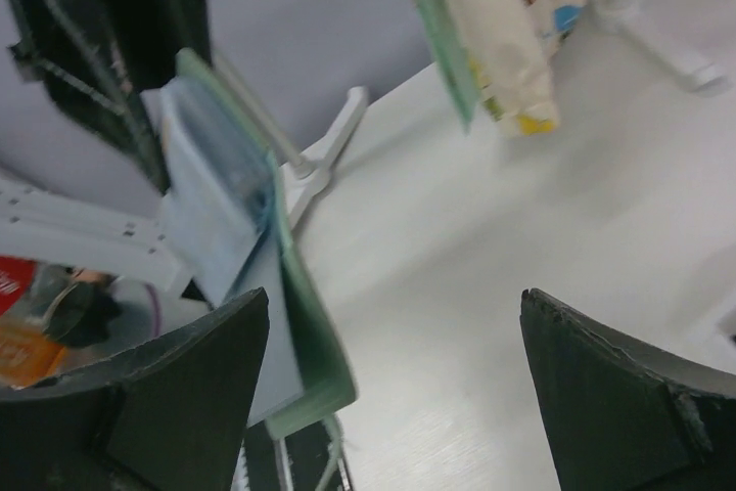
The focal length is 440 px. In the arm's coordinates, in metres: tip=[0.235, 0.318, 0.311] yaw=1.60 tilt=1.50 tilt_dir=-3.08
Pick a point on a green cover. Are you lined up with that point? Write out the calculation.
Green cover: pixel (325, 373)
Spot straight below the gripper: (543, 448)
Gap right in the picture: about -0.027 m
Gap up in the picture: about -0.021 m (measured in the arm's xy plane; from this camera angle, the point appears above the landing spot)
Picture right, in the arm's axes = (cos(yaw), sin(yaw)) = (cos(1.60), sin(1.60)) = (-0.029, 1.000)
Picture up, in the arm's axes = (-sin(yaw), cos(yaw)) = (-1.000, -0.029)
Move = gap right * picture right + gap up * picture up = -0.027 * (-0.029, 1.000) + (-0.021) * (-1.000, -0.029) = (0.022, -0.026) m
New position = tip + move = (0.235, 0.318) + (0.022, -0.026) = (0.257, 0.292) m
Length of the move = sqrt(0.022^2 + (-0.026)^2) = 0.034 m
Lined up (within 0.02 m)? 0.034 >= 0.02, so no
